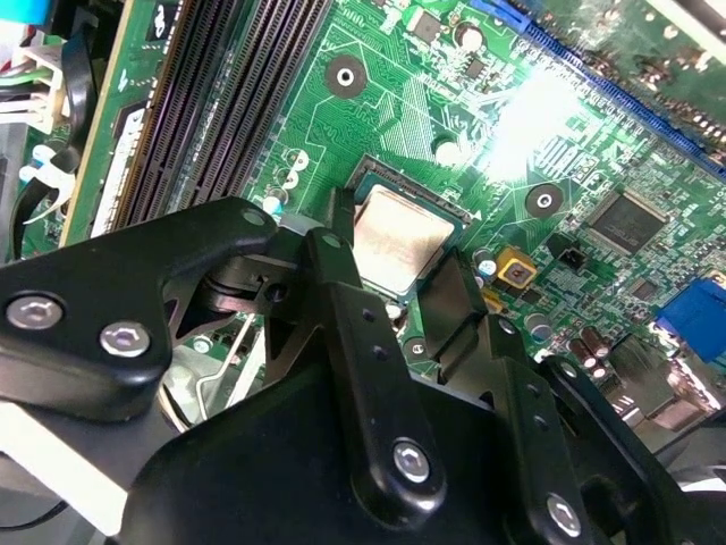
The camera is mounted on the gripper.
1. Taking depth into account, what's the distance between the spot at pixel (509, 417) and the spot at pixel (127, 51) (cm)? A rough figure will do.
~11 centimetres
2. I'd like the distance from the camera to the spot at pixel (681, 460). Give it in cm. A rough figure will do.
~13 centimetres
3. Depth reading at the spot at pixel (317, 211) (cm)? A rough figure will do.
~15 centimetres
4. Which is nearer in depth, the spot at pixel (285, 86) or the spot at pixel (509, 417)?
The spot at pixel (509, 417)
